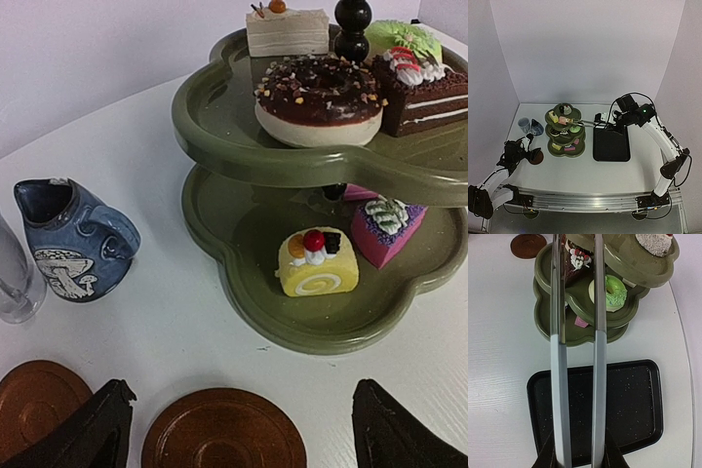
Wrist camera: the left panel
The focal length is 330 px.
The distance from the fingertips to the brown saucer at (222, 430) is 131 millimetres.
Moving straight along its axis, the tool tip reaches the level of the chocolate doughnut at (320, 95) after 94 millimetres.
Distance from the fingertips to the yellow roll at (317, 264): 141 millimetres.
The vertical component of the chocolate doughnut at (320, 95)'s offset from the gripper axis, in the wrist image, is 82 millimetres up.
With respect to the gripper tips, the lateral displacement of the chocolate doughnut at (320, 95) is 35 millimetres right.
